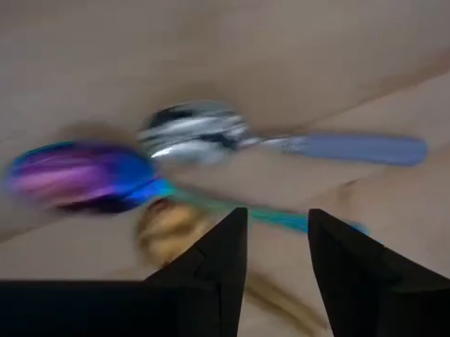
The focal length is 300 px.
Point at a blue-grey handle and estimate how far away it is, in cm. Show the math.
Location: (378, 149)
Edges: (354, 160), (355, 135)
Span in pixels = √((355 - 354)² + (160 - 135)²) = 25 px
Real span ≈ 1.6 cm
Distance = focal length · real span / span in pixels = 300 · 1.6 / 25 = 19.2 cm
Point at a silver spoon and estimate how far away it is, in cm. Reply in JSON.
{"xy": [194, 132], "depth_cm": 16.4}
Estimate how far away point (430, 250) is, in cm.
24.2
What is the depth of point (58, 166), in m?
0.15
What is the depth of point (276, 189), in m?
0.19
